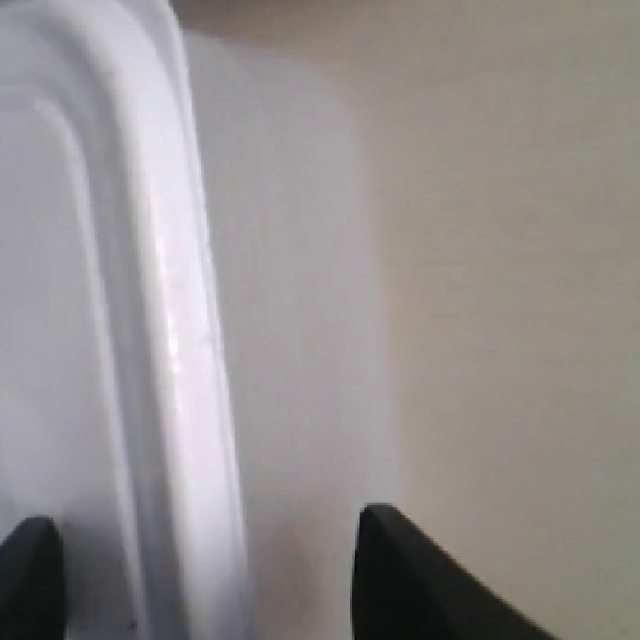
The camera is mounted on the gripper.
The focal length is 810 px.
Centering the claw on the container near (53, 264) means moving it 0.021 m left and 0.044 m up.
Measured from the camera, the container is 0.112 m away.
